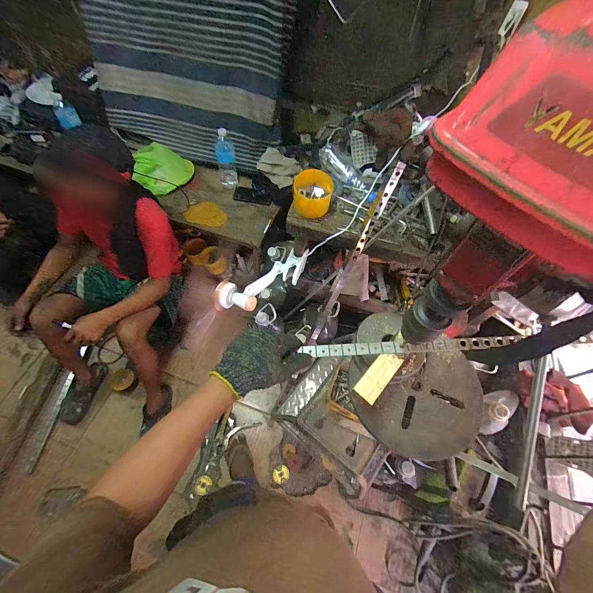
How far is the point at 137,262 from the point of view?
132.9 centimetres

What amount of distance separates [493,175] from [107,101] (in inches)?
61.95

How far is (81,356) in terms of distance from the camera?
4.215 feet

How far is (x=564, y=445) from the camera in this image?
0.899 metres

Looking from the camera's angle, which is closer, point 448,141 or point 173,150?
point 448,141

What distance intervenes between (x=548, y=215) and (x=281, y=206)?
1.207 meters

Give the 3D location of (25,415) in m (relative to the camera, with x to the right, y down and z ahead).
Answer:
(-1.045, 0.457, 1.157)

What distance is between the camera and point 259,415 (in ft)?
4.362

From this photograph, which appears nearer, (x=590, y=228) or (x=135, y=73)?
(x=590, y=228)

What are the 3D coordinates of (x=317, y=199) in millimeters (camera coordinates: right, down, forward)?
(62, -286, 883)

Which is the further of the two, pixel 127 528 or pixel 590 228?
pixel 127 528

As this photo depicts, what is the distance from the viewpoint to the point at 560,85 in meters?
0.151

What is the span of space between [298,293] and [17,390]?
4.127ft

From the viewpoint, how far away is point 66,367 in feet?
4.167

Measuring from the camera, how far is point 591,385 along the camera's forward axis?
4.786 feet

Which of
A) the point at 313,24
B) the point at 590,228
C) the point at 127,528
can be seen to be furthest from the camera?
the point at 313,24

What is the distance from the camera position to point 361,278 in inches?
43.30

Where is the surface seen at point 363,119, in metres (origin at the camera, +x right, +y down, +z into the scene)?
(0.178, -0.473, 0.803)

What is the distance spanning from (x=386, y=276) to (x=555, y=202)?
97.6 cm

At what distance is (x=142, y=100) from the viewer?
4.176ft

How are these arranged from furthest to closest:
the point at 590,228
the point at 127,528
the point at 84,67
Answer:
the point at 84,67
the point at 127,528
the point at 590,228

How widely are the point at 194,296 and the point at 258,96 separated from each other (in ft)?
2.861

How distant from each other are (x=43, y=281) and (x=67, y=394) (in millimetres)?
509
